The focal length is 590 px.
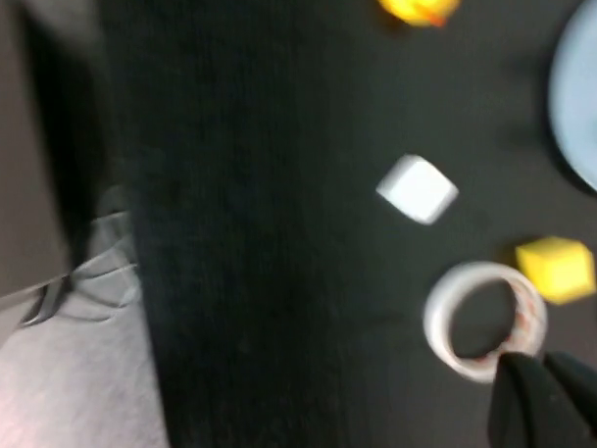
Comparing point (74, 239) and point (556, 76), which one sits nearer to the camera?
point (556, 76)

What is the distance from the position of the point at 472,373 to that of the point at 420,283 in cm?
8.9

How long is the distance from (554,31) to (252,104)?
250 mm

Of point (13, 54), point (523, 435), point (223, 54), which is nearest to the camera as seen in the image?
point (523, 435)

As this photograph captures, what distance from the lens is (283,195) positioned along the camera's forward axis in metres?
0.435

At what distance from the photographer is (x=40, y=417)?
1130 millimetres

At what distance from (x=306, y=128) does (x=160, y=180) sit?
0.111 meters

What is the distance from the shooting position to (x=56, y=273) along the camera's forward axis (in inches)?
40.23

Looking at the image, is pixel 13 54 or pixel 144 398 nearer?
pixel 13 54

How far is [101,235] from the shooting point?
1.094 metres

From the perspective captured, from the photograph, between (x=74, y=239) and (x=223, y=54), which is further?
(x=74, y=239)

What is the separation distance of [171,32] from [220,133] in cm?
7.3

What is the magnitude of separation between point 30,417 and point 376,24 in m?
1.027

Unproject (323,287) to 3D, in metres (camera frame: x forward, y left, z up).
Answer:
(0.453, -0.019, -0.049)

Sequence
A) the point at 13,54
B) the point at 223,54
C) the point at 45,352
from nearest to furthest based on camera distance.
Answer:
the point at 223,54
the point at 13,54
the point at 45,352

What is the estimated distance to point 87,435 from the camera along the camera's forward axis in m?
1.158

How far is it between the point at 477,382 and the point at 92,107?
829 mm

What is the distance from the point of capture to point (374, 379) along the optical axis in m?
0.476

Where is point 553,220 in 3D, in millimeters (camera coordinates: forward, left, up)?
(500, -213, 3)

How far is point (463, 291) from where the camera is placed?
47.1 cm

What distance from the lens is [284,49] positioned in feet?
1.381

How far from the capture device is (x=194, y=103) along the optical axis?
0.410m

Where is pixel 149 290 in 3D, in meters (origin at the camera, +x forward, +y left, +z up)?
(0.418, 0.105, -0.047)
